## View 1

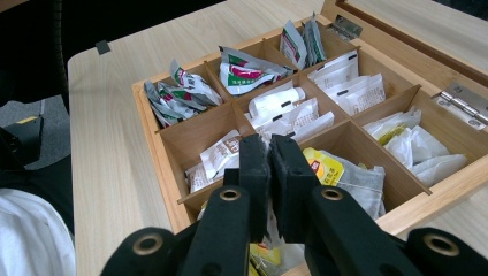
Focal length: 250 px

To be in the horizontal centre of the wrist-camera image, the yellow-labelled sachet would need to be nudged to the left.
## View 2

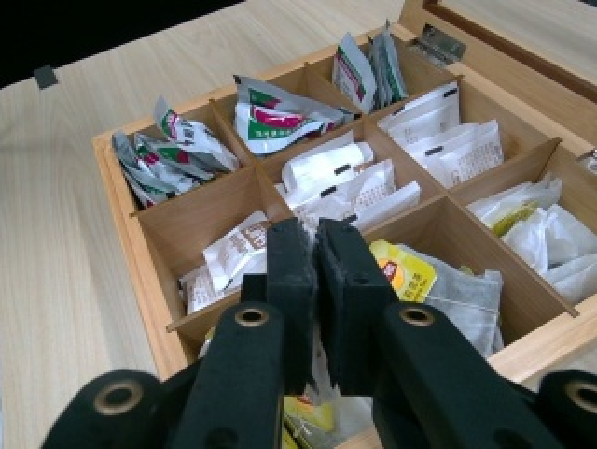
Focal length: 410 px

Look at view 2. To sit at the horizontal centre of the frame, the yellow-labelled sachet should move left.
